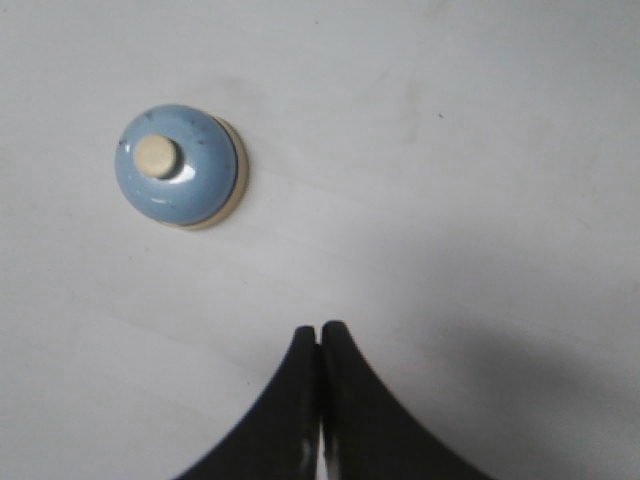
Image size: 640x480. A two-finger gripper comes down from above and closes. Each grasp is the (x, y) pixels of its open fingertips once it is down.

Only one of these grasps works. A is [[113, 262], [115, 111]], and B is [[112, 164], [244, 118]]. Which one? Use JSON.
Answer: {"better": "B", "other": "slips"}

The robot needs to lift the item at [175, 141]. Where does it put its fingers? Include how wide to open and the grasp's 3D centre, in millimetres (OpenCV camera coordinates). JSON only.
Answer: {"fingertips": [[159, 242], [215, 95]], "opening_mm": 82, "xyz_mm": [-68, -31, 258]}

